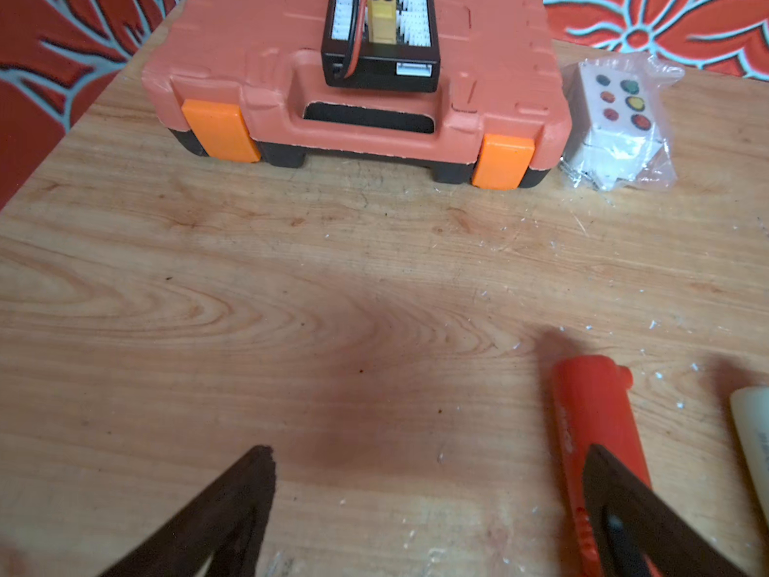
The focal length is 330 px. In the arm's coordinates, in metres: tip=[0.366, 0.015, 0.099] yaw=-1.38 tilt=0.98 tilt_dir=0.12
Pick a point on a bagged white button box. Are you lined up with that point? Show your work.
Bagged white button box: pixel (616, 124)
Spot straight below the gripper: (410, 464)
Offset right in the image ~ 0.144 m
Offset up in the image ~ 0.203 m
Image right, in the arm's axes = (cos(yaw), sin(yaw)) = (cos(-1.38), sin(-1.38)) = (0.190, -0.982)
Image up, in the arm's axes = (-sin(yaw), cos(yaw)) = (0.982, 0.190)
Move = offset right * image right + offset up * image up = 0.144 * (0.190, -0.982) + 0.203 * (0.982, 0.190) = (0.227, -0.103) m
New position = tip + move = (0.366, 0.015) + (0.227, -0.103) = (0.593, -0.088) m
Distance to move = sqrt(0.227**2 + (-0.103)**2) = 0.249 m
Lined up (within 0.02 m)? 0.249 >= 0.02, so no
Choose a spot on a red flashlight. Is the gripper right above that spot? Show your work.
Red flashlight: pixel (593, 407)
Spot straight below the gripper: (410, 464)
Offset right in the image ~ 0.088 m
Offset up in the image ~ 0.022 m
Image right, in the arm's axes = (cos(yaw), sin(yaw)) = (cos(-1.38), sin(-1.38)) = (0.190, -0.982)
Image up, in the arm's axes = (-sin(yaw), cos(yaw)) = (0.982, 0.190)
Move = offset right * image right + offset up * image up = 0.088 * (0.190, -0.982) + 0.022 * (0.982, 0.190) = (0.038, -0.082) m
New position = tip + move = (0.366, 0.015) + (0.038, -0.082) = (0.404, -0.067) m
Distance to move = sqrt(0.038**2 + (-0.082)**2) = 0.090 m
Lined up (within 0.02 m)? 0.090 >= 0.02, so no
